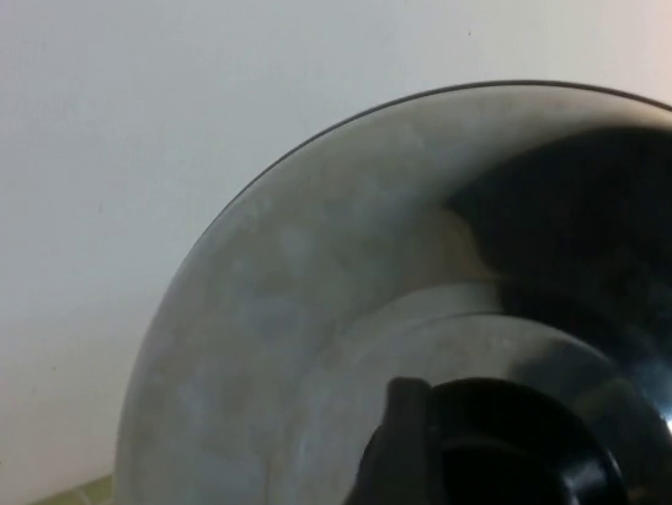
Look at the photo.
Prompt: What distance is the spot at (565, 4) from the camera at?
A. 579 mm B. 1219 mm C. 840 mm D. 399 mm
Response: A.

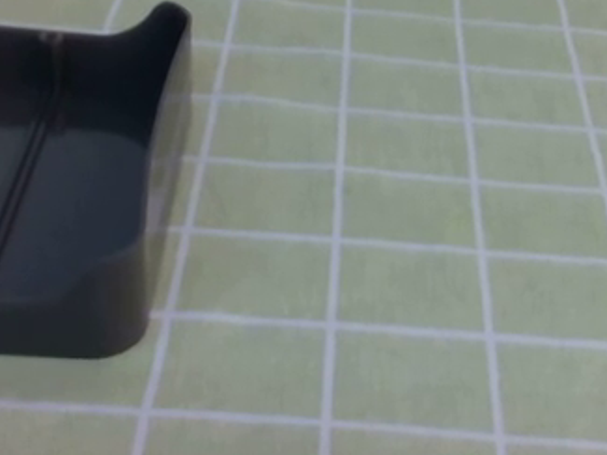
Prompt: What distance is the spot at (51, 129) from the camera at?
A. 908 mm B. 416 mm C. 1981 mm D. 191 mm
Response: B.

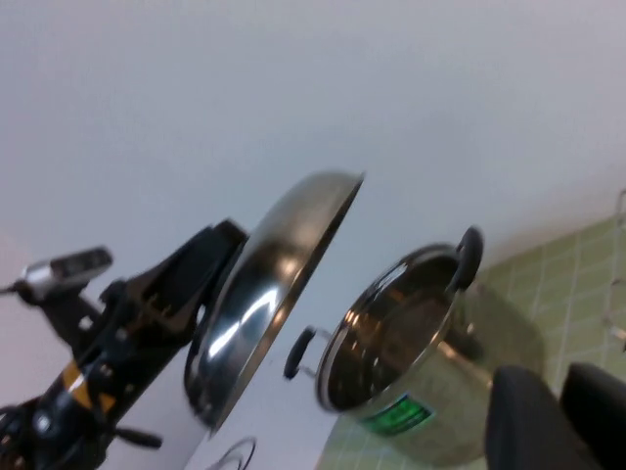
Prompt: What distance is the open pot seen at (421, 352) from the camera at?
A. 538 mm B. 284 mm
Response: A.

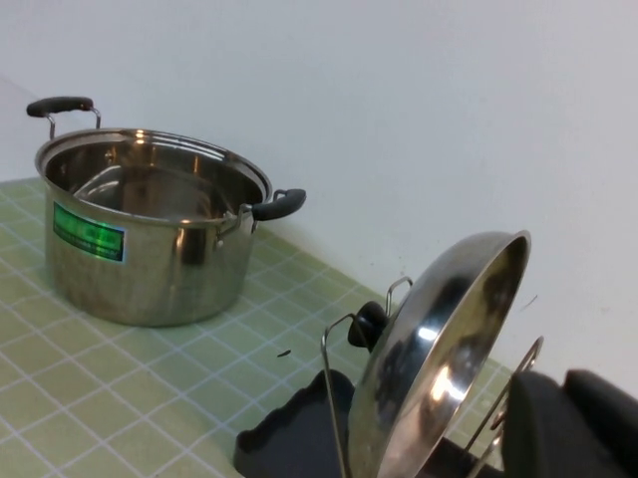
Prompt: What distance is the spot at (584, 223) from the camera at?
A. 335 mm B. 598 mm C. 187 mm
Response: B.

